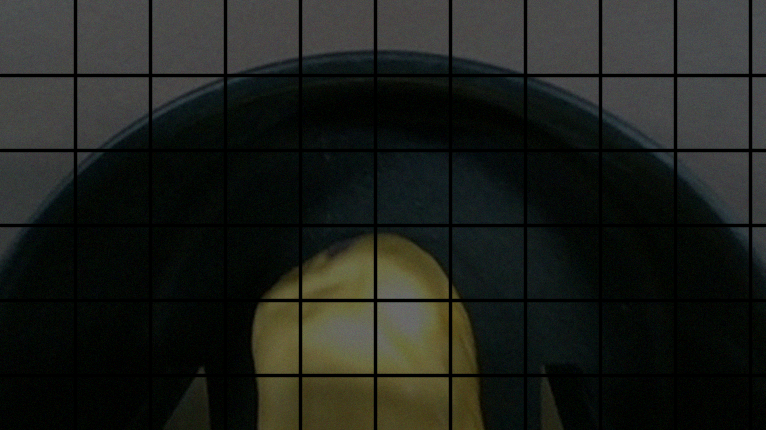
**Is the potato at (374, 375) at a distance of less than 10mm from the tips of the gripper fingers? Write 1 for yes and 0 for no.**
0

